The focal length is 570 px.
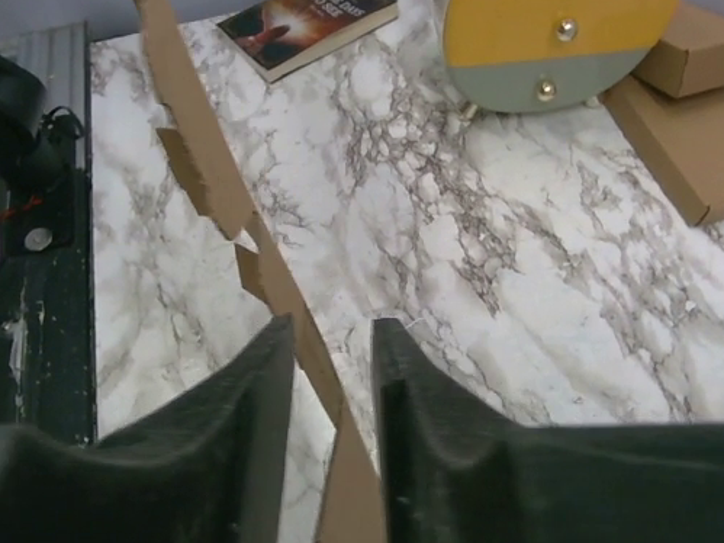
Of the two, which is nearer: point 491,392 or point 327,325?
point 491,392

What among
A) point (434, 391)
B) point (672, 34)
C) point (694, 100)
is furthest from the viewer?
point (694, 100)

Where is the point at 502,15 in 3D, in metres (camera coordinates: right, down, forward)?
(0.134, -0.243, 0.534)

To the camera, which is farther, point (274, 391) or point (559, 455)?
point (274, 391)

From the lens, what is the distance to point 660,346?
1.710 feet

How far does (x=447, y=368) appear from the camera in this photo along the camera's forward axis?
1.710 ft

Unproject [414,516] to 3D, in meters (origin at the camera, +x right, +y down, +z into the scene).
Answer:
(0.006, 0.028, 0.066)

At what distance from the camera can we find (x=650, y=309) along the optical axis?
1.771 feet

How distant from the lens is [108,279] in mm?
587

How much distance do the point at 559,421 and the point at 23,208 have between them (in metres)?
0.597

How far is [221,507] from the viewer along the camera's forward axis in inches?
2.65

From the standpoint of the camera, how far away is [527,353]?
0.524 meters

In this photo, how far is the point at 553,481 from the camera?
0.033 m

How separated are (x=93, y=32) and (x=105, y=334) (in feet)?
1.670

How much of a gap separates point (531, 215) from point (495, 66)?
0.523ft

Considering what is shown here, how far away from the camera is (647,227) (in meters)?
0.586

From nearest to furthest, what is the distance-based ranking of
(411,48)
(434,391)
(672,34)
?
1. (434,391)
2. (672,34)
3. (411,48)

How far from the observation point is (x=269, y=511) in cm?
10.5

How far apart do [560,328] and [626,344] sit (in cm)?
5.9

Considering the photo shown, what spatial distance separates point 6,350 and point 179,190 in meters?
0.236

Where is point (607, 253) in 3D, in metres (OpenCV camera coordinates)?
(0.247, -0.018, 0.573)

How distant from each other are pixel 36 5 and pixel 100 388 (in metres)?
0.571

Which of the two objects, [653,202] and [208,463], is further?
[653,202]
